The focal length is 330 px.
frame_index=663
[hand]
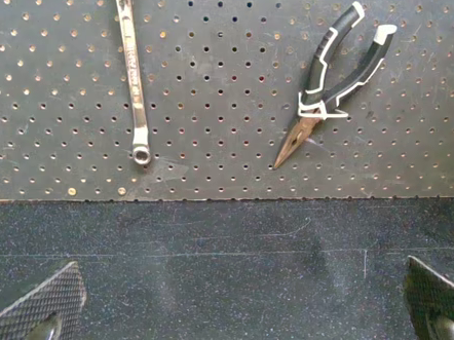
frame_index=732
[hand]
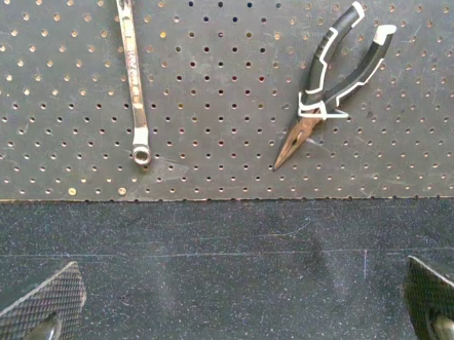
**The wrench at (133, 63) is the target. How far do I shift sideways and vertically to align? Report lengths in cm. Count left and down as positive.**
(10.7, -1.5)

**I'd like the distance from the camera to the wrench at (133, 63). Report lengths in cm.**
29.9

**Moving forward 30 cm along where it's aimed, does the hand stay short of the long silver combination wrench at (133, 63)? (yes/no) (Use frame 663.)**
No

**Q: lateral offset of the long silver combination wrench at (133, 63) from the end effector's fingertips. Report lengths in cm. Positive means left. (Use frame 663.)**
10.7

